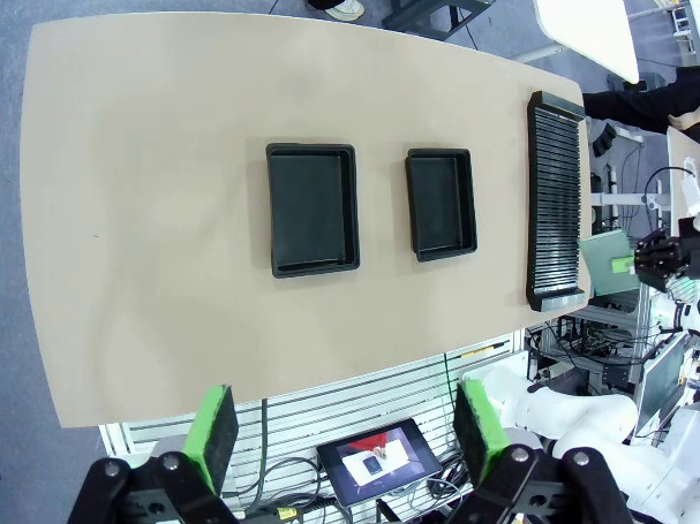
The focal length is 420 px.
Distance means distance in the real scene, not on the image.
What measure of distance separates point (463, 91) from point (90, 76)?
64.3 cm

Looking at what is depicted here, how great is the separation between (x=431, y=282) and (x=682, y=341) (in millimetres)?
1872

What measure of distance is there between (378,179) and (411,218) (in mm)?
90

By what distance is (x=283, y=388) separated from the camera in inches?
24.94

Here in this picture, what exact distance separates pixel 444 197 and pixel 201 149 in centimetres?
42.7

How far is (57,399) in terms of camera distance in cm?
47.4

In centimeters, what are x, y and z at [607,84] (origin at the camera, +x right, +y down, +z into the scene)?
(191.6, -132.1, 247.7)

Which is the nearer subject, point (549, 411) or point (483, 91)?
point (483, 91)

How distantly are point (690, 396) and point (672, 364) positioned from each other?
0.653 metres

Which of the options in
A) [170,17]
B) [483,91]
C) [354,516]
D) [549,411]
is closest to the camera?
[170,17]

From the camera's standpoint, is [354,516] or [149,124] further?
[354,516]

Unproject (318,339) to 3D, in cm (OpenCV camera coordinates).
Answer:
(-4.9, 12.3, 65.2)

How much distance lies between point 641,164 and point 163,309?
3563mm

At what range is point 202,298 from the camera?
1.850ft

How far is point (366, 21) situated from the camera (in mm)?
1574

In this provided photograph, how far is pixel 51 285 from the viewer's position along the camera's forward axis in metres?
0.463

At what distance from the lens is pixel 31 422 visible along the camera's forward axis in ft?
3.701

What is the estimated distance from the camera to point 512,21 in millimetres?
2002

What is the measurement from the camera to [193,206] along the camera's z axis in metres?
0.545

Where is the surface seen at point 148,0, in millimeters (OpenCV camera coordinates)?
(-727, -949, 1165)

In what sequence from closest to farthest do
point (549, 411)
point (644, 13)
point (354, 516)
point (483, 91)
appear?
point (483, 91)
point (549, 411)
point (354, 516)
point (644, 13)

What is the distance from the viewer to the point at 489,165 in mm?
779

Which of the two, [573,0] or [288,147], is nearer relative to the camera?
[288,147]
